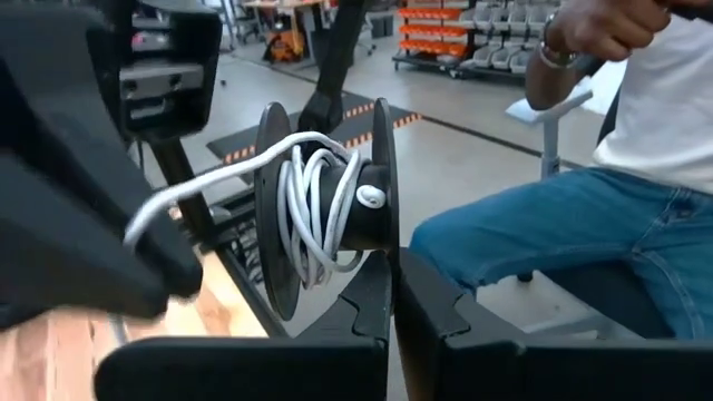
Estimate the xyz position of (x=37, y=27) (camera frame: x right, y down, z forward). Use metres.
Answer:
(-0.075, -0.041, 0.083)

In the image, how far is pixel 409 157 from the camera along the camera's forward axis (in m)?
2.280

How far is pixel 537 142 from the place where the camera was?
7.300 ft

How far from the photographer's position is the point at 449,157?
2.214 metres

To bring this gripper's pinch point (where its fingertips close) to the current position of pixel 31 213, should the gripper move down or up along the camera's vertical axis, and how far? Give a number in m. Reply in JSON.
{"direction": "up", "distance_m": 0.017}

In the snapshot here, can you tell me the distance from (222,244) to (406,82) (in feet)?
10.763

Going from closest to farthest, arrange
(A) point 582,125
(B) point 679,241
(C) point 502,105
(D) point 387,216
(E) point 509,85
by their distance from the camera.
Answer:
1. (D) point 387,216
2. (B) point 679,241
3. (A) point 582,125
4. (C) point 502,105
5. (E) point 509,85

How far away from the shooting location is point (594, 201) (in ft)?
1.928

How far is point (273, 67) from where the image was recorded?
4.660 m

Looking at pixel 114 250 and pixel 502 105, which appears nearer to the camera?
pixel 114 250

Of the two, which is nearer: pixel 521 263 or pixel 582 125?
pixel 521 263

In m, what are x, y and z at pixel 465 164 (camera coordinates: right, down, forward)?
(0.622, -0.233, 2.125)

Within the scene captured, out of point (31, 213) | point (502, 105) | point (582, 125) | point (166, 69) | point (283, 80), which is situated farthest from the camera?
point (283, 80)

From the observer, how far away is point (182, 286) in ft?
0.244

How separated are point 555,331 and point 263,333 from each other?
3.081ft

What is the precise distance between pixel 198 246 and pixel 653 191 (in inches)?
28.74

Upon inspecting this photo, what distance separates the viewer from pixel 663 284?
52.1cm

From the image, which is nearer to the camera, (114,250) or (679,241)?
(114,250)

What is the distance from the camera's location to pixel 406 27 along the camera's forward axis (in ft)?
11.962

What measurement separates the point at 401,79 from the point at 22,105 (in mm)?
3835

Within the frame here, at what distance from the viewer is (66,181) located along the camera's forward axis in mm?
77

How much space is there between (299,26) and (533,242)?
4.558m

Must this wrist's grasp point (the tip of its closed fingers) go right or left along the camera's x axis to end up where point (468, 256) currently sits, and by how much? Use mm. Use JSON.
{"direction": "right", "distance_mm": 174}

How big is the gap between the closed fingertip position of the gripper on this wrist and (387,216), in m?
0.016

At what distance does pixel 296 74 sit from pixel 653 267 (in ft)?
13.904

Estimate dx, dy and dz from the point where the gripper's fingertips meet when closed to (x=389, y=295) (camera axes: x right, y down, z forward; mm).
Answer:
(-4, 0, -35)

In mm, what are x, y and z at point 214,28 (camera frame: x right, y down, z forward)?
(-59, -71, 145)
